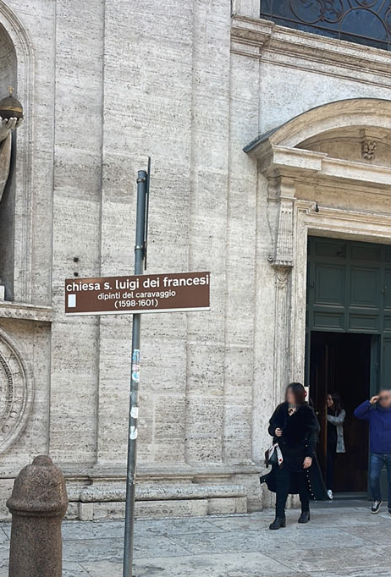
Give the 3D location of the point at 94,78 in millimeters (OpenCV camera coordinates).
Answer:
(-1226, -2547, 9701)

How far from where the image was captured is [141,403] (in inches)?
375

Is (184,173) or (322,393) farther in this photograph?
(322,393)

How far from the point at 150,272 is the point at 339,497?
4.73m

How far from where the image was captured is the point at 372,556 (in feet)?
25.5

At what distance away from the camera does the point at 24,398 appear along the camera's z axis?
9119 millimetres

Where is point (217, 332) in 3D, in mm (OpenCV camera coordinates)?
(270, 547, 9962)

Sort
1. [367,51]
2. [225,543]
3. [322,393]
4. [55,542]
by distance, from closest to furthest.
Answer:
[55,542] < [225,543] < [367,51] < [322,393]

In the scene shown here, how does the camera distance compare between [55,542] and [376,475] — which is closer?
[55,542]

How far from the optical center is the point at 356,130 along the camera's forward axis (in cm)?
1121

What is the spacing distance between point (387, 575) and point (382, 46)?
7972 millimetres

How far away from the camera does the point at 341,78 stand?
11.4 metres

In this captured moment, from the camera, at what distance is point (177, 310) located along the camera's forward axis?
497cm

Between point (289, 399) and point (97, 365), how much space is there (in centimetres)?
228

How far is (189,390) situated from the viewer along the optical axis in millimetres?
9773

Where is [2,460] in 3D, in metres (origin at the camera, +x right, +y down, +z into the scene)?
(-2.20, 1.95, 8.95)

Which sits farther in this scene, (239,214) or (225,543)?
(239,214)

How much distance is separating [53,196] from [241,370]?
3203mm

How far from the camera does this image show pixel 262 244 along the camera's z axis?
10.5 meters

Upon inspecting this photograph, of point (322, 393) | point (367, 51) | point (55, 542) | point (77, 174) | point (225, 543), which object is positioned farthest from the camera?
point (322, 393)

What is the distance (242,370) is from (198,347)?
72 cm

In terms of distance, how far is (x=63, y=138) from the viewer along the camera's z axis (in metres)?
9.50

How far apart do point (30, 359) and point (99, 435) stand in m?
1.19
